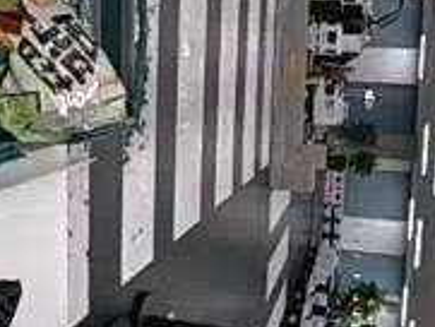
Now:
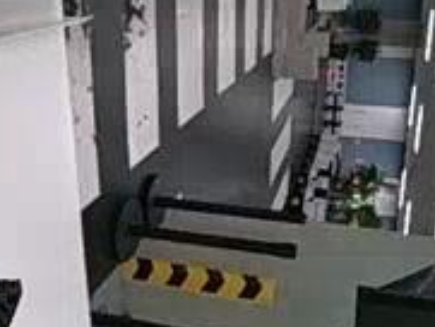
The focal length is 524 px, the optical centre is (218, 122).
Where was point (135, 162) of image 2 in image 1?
[127, 277]
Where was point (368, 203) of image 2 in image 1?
[369, 322]
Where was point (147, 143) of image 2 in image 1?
[141, 256]
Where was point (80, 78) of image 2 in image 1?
[77, 191]
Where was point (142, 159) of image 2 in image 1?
[135, 275]
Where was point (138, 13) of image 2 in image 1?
[139, 127]
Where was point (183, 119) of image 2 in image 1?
[179, 231]
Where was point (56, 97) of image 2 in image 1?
[53, 237]
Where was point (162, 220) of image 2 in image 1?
out of view
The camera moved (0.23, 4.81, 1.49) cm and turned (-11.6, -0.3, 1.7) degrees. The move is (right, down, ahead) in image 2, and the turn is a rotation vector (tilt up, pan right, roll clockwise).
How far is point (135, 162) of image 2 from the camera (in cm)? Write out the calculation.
Same point in image 1: (127, 277)
Lens distortion: small
Without the rotation = (127, 277) rotated by (11.6, 0.3, -1.7) degrees = (136, 169)
Shift in y = 169 − 162 = 7 px, too small to triangulate
Depth ≈ 279.4 cm
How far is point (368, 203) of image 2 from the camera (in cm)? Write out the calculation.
Same point in image 1: (369, 322)
Lens distortion: small
Without the rotation = (369, 322) rotated by (11.6, 0.3, -1.7) degrees = (368, 204)
Shift in y = 204 − 203 = 1 px, too small to triangulate
Depth ≈ 1096.0 cm
